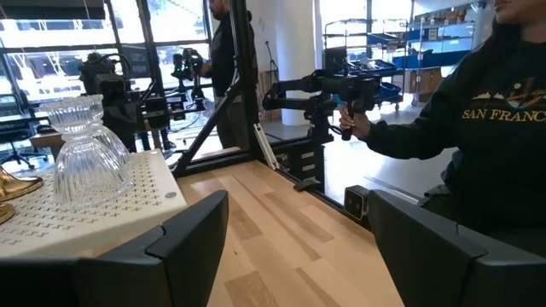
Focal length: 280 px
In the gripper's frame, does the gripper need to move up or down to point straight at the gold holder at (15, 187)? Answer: Down.
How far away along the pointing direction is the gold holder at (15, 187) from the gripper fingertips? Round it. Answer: 17 cm forward.
